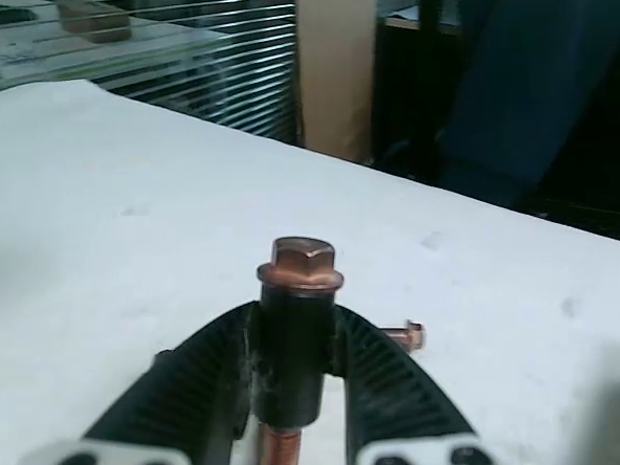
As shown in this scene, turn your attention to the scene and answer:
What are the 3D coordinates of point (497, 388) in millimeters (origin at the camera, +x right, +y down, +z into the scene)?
(95, 79, 245)

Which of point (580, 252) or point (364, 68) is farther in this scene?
point (364, 68)

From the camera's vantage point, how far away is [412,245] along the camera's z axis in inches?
13.25

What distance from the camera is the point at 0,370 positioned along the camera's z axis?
0.789ft

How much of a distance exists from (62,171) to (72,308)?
0.168 meters

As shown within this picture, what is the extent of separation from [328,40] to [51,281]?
70.1 cm

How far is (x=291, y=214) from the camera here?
0.362 meters

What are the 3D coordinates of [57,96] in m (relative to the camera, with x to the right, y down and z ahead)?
(-0.282, -0.152, 0.524)

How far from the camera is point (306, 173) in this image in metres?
0.412

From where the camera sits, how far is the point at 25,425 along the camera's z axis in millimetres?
218

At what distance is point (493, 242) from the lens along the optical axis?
34.4 cm

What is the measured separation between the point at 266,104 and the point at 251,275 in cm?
62.4

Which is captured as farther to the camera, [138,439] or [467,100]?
[467,100]

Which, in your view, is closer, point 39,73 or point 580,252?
point 580,252

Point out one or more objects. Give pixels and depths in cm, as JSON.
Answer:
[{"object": "held bolt", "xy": [301, 262], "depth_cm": 10.8}, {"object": "black sleeve", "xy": [292, 354], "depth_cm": 10.8}]

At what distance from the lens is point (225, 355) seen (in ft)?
0.315

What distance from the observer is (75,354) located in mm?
251

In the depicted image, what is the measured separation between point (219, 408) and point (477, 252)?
279 millimetres
